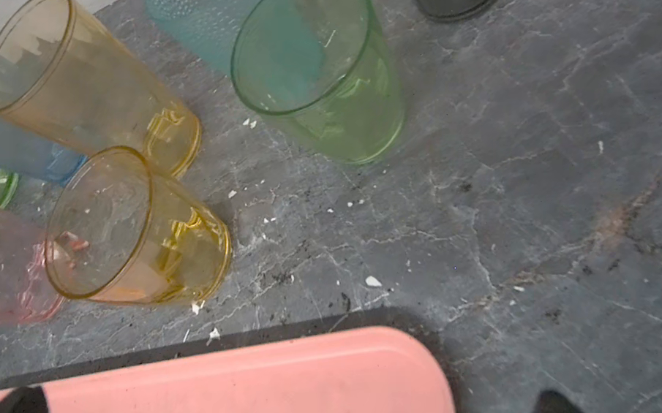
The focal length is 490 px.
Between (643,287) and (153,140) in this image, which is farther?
(153,140)

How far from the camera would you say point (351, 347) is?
0.920 feet

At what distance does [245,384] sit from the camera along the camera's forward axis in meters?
0.30

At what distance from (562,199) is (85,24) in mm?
280

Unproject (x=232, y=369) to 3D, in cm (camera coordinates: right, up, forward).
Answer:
(-6.1, -8.9, 30.8)

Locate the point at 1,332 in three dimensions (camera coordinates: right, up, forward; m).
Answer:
(-0.284, -0.100, 0.417)

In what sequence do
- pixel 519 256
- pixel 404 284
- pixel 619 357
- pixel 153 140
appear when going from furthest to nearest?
1. pixel 153 140
2. pixel 404 284
3. pixel 519 256
4. pixel 619 357

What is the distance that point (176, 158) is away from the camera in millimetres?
367

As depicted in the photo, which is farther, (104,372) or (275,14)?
(104,372)

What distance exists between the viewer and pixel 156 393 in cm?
32.7

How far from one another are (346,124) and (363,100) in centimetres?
1.6

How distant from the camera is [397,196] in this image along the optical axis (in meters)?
0.30

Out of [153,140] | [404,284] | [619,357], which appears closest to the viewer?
[619,357]

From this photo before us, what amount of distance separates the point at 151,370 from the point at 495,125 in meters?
0.26

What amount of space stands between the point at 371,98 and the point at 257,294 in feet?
0.46

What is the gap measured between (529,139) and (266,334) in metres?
0.18

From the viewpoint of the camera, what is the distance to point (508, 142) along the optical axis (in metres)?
0.28

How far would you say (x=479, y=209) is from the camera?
277 mm

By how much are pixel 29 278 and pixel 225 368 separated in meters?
0.17

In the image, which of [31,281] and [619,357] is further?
[31,281]

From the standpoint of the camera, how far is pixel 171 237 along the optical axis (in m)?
0.27

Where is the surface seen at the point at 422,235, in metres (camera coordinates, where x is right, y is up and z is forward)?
(0.049, -0.013, 0.286)

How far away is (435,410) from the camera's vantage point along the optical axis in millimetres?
256
